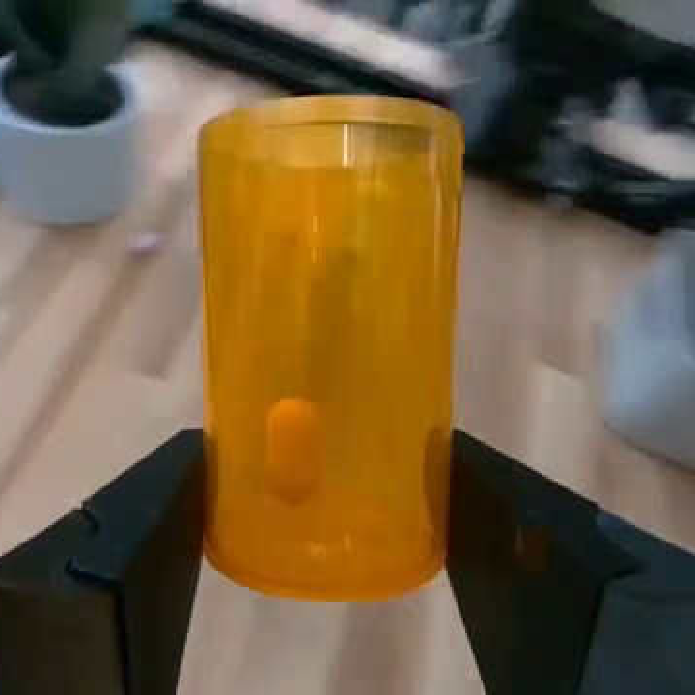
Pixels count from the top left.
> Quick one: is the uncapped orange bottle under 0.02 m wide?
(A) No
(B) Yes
(A)
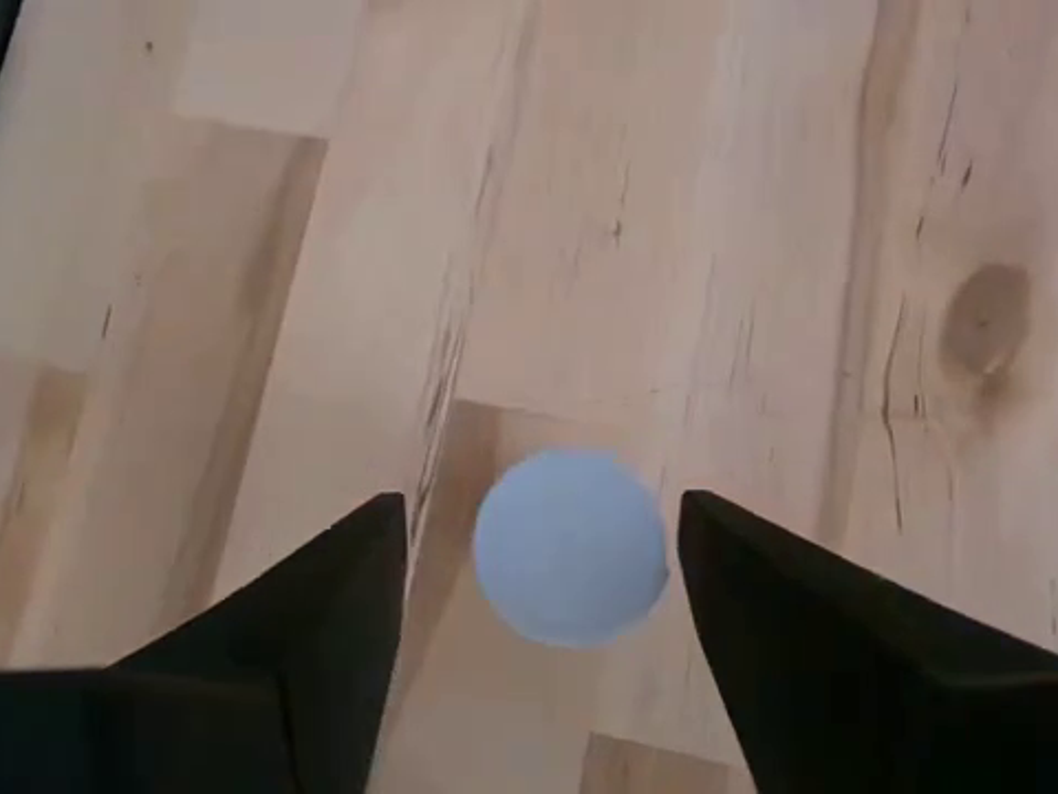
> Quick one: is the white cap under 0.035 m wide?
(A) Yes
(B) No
(A)
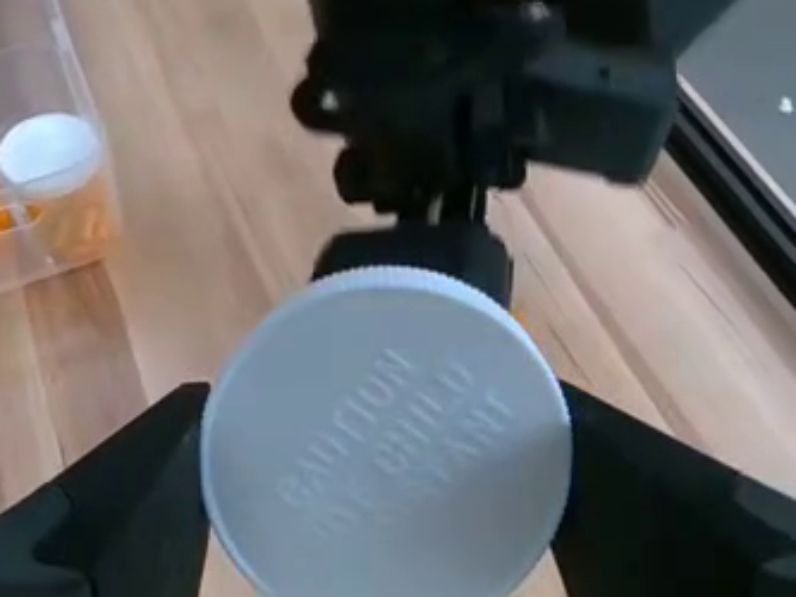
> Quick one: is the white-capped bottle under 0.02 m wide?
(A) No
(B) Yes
(A)
